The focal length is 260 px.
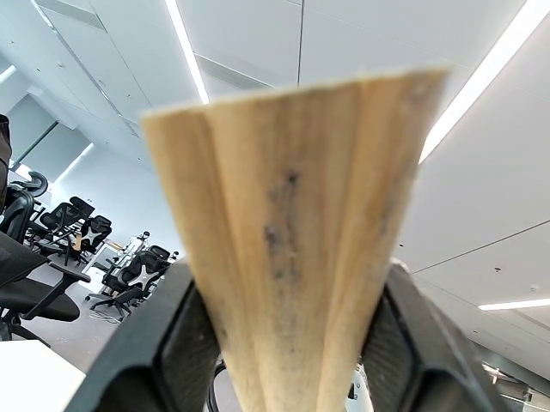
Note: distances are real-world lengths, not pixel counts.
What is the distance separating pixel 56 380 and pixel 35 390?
0.057 metres

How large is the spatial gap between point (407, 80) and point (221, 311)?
64 millimetres

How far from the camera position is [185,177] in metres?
0.054

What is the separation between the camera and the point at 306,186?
0.168ft

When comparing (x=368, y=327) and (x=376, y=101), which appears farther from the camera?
(x=368, y=327)

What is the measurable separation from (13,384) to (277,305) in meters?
0.605

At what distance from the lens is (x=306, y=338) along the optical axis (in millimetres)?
69

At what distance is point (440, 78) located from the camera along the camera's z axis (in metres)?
0.044

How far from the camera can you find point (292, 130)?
0.152 ft

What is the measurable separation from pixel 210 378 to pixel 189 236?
0.042 meters

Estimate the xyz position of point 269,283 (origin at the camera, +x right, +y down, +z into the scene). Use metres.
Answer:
(-0.003, 0.013, 0.060)

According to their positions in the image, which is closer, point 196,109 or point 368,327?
point 196,109

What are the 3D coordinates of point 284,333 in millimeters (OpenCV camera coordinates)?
(0, 28, 68)

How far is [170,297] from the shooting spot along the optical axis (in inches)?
2.46

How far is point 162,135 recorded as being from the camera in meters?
0.050

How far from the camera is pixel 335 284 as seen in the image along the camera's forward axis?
2.42 inches

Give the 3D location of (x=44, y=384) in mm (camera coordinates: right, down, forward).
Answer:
(-420, 279, 448)

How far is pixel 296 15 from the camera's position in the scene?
63.14 inches

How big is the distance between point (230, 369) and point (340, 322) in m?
0.039
